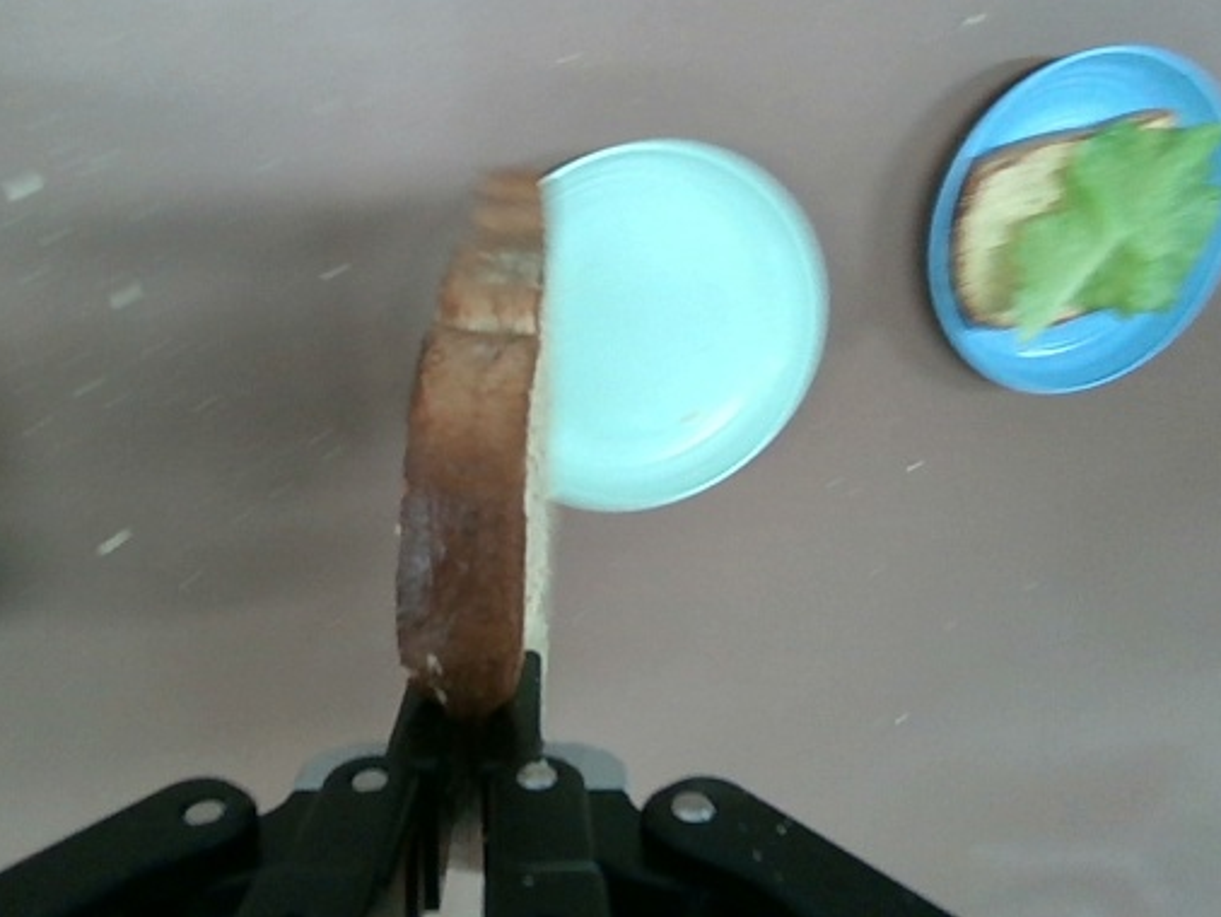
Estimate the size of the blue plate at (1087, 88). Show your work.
True span ≈ 20.4 cm
Edge pixels: (1003, 385), (1170, 50)
Span in pixels = √((1170 - 1003)² + (385 - 50)²) = 374 px
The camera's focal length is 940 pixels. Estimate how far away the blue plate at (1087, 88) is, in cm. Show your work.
Distance = focal length · true span / span in pixels = 940 · 20.4 / 374 = 51.3 cm
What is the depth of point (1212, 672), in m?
0.68
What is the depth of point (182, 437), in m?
0.48
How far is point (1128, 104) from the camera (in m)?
0.52
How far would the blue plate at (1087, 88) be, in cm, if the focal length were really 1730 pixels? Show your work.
Distance = focal length · true span / span in pixels = 1730 · 20.4 / 374 = 94.4 cm
